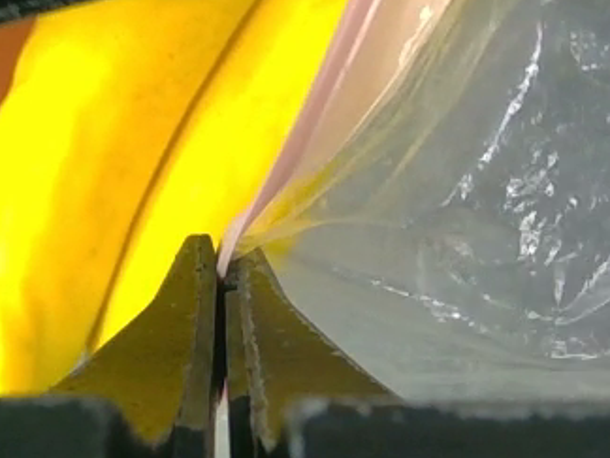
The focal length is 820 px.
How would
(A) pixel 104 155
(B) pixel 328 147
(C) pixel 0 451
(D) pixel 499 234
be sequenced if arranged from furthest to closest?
(D) pixel 499 234, (A) pixel 104 155, (B) pixel 328 147, (C) pixel 0 451

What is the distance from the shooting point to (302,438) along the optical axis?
1.36 inches

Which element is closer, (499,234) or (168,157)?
(168,157)

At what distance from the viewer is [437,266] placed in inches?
13.06

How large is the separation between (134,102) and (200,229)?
2.8 centimetres

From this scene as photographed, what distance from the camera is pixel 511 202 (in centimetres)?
33.3

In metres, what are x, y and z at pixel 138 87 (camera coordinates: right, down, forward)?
(-0.032, -0.027, 0.151)

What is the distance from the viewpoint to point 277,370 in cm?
8.7

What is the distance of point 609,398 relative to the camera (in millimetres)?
326

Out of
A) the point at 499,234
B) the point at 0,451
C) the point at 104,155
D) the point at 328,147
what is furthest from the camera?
the point at 499,234

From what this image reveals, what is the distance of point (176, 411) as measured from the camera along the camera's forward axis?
0.074 metres

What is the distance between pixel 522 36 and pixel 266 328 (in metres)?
0.266

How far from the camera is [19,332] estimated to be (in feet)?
0.513

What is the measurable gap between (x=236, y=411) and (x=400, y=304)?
0.854 ft

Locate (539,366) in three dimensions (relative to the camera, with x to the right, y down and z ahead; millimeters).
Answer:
(90, 53, 331)

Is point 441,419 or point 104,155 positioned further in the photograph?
point 104,155

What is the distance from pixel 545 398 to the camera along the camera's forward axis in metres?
0.326

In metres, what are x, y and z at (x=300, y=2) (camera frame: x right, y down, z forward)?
(-0.001, -0.042, 0.149)

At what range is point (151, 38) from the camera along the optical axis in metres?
0.148

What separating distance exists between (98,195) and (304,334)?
73 mm

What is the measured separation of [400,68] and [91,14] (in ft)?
0.191

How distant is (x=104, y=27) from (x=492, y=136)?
0.719 feet

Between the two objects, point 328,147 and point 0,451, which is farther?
point 328,147
